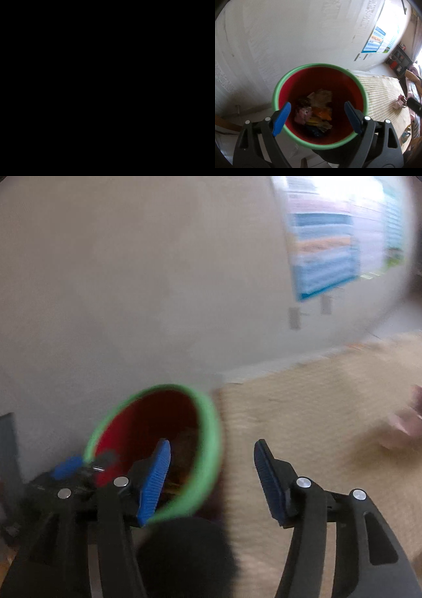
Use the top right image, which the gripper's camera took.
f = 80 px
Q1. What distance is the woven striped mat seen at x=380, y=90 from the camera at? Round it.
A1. 11 inches

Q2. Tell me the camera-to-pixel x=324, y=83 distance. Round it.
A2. 13 inches

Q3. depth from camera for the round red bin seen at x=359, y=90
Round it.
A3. 9 inches

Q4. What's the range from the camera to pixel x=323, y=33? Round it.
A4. 12 inches

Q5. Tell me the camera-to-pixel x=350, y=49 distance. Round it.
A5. 19 inches

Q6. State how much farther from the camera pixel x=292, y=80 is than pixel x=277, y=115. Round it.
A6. 6 inches

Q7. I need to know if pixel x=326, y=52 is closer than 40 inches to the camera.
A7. Yep

